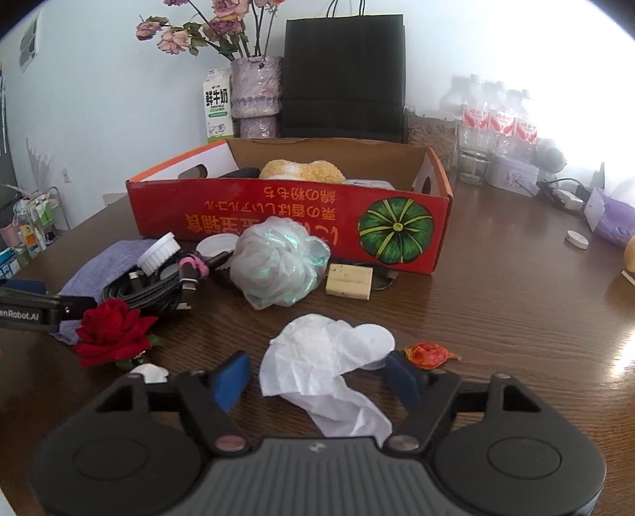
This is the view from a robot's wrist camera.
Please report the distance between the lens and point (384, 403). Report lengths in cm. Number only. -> 14.5
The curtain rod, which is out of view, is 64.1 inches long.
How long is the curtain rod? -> The curtain rod is 64.1 inches long.
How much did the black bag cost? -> Can't tell from a photo.
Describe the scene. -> A cluttered dark wooden table stands against a pale wall, with a black gripper at the bottom of the view. An open red cardboard box sits in the middle, with a crumpled tissue, a shiny pale plastic bundle, black cables and a red artificial rose in front of it. Behind it are a vase of pink flowers, a black bag and some clear bottles.
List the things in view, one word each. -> Box, bag, flowers, vase, carton, bottles, cables, rose, tissue, gripper, table
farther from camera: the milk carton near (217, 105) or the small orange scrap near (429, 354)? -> milk carton
